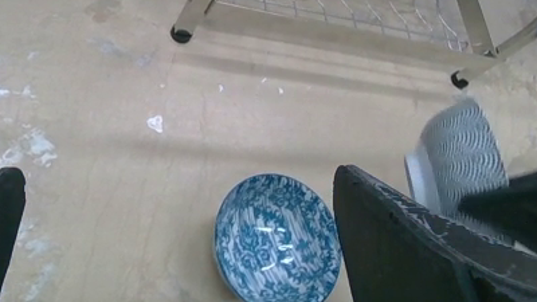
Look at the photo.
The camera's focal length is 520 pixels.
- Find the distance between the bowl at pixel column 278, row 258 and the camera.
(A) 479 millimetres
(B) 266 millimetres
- A
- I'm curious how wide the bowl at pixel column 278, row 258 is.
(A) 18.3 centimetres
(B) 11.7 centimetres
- B
